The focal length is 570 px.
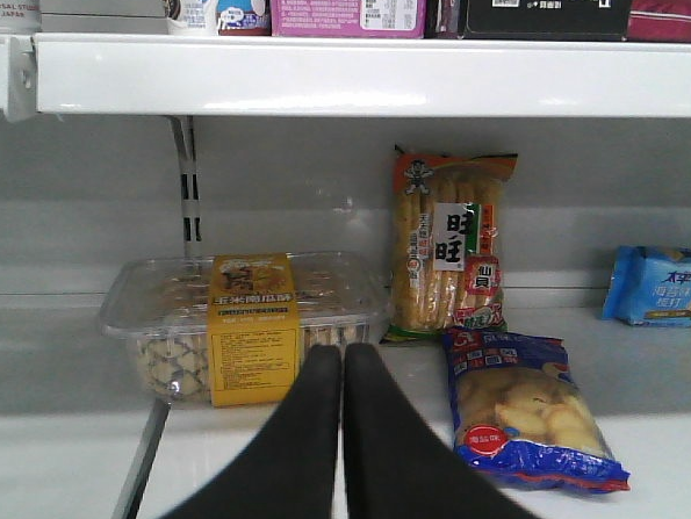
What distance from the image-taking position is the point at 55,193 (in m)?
0.624

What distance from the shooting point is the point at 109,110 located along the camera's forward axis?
0.228 meters

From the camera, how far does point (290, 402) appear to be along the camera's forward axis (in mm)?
92

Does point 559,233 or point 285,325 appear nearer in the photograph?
point 285,325

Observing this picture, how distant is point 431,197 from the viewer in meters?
0.602

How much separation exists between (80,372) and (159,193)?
7.95 inches

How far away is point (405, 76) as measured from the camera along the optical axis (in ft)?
0.782

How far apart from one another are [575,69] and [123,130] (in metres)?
0.493

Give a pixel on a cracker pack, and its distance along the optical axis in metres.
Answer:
(453, 256), 0.604 metres

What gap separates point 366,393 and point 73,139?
0.605 m

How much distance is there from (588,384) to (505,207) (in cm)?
21.9

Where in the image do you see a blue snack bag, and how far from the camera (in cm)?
(527,405), 45.2 cm

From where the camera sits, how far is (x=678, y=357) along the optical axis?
0.607 metres

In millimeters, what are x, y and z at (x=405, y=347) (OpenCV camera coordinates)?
(64, 93, 609)

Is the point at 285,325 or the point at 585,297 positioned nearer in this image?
the point at 285,325

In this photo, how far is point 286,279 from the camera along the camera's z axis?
526 millimetres

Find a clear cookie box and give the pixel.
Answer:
[243,326]

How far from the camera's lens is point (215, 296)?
1.595ft

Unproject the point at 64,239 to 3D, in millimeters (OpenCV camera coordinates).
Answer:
(-313, -22, 643)

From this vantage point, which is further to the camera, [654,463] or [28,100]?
[654,463]
